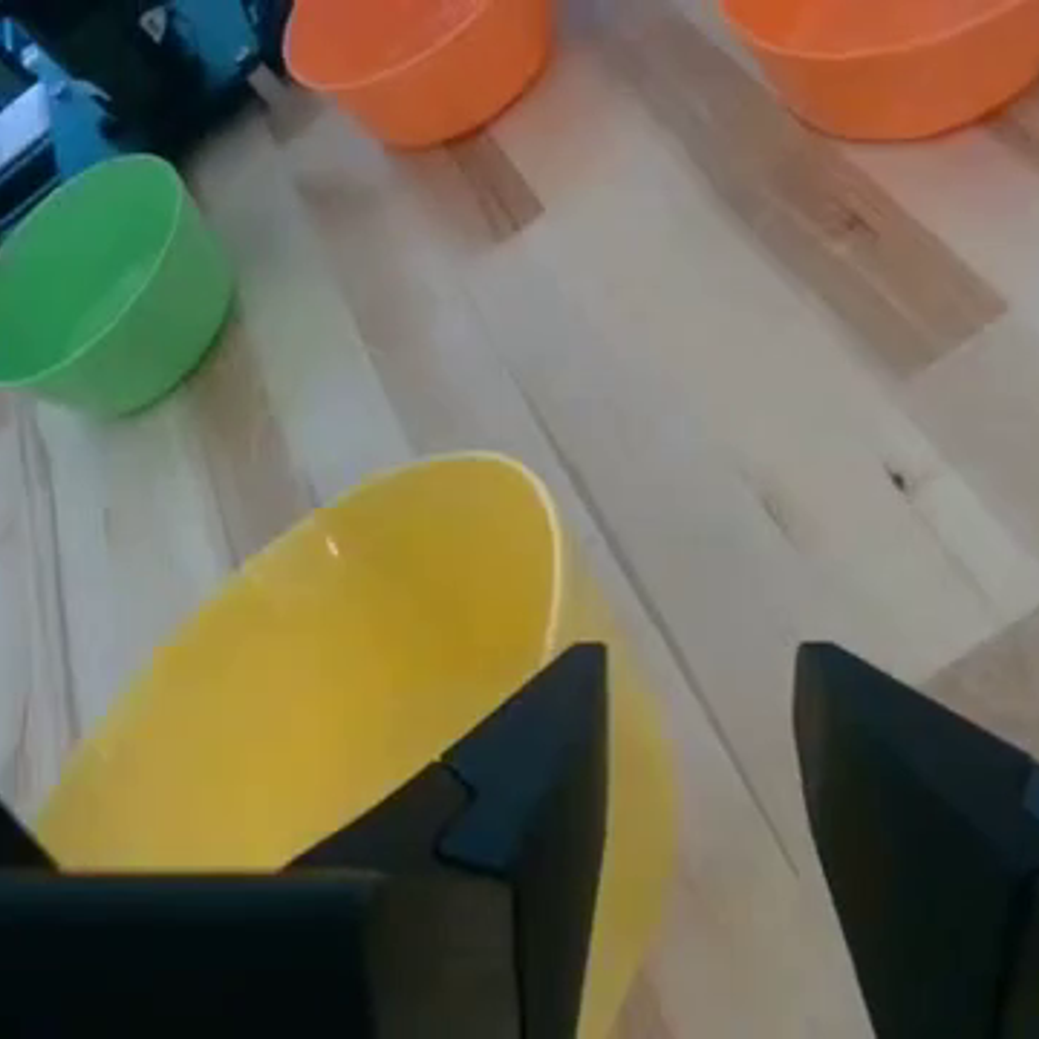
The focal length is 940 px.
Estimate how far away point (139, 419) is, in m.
0.403
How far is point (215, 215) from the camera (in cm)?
45.2
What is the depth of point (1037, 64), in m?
0.282
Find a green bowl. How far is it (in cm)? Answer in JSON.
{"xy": [116, 269], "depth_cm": 43.8}
